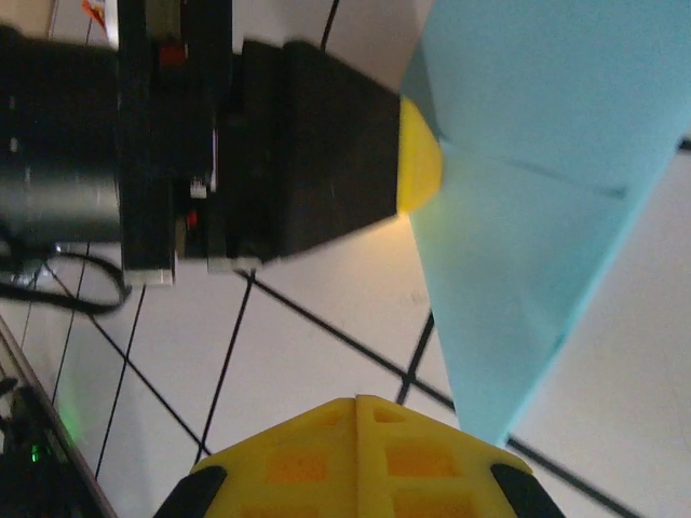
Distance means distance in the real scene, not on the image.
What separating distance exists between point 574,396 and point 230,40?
0.133m

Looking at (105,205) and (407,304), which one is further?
(407,304)

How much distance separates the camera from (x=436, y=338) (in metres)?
0.156

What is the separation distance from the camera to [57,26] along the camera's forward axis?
0.428 meters

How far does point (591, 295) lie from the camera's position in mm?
126

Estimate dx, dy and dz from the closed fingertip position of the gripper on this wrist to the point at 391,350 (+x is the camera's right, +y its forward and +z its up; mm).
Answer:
(16, 74, 1)

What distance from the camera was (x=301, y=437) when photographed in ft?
0.236

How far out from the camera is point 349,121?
119 mm

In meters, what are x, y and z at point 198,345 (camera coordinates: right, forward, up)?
(-0.085, 0.246, -0.048)

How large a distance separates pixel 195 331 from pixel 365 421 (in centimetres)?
19.3

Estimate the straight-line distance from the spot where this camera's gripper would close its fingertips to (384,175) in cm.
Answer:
6.9

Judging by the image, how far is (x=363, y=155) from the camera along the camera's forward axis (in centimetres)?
12.2

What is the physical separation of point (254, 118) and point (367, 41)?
9.5 cm

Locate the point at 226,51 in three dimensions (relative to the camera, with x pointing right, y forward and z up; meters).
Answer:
(-0.025, 0.089, 0.045)

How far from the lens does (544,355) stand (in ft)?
0.435

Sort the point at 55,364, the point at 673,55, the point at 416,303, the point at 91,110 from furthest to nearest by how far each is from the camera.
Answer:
the point at 55,364
the point at 416,303
the point at 673,55
the point at 91,110

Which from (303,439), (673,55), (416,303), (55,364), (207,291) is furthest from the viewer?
(55,364)

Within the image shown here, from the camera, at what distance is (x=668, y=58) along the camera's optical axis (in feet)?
0.387

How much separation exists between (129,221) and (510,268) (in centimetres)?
11.4

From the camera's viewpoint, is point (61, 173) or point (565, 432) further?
point (565, 432)

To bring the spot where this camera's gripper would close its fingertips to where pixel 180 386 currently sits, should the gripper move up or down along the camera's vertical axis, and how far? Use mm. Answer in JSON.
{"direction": "down", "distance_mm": 39}

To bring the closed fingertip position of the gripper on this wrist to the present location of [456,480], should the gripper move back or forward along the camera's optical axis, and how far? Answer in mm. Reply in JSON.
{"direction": "back", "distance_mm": 34}

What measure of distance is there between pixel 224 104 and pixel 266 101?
11 millimetres

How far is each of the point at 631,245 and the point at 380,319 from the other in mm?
89

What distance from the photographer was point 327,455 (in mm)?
67

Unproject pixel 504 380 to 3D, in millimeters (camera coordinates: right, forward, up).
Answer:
(53, 140, -38)

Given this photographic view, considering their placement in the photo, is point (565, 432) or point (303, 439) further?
point (565, 432)
